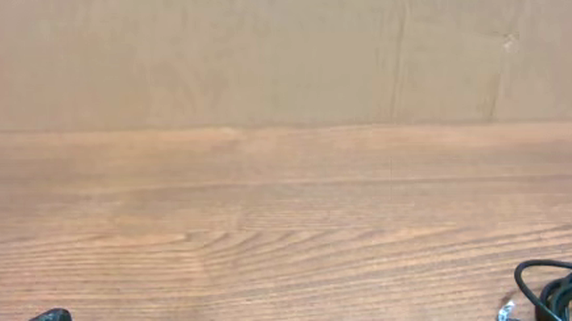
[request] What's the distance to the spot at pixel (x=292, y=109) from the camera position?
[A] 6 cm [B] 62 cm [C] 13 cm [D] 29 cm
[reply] B
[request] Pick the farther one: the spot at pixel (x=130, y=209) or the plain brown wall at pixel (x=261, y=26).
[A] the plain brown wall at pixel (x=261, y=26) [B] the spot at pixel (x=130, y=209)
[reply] A
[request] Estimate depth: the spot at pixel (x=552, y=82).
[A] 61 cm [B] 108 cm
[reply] A
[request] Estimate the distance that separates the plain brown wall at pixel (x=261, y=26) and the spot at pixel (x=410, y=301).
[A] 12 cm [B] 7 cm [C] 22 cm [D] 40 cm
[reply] D
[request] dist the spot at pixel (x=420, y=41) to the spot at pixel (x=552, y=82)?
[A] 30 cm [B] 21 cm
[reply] B
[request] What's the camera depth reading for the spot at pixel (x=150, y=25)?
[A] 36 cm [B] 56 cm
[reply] B
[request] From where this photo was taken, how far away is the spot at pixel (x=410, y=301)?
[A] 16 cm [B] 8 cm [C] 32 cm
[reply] C
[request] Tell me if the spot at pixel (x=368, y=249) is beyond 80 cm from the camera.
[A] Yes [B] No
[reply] B
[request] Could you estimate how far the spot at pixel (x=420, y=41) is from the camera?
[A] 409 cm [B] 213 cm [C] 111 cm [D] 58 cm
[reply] D
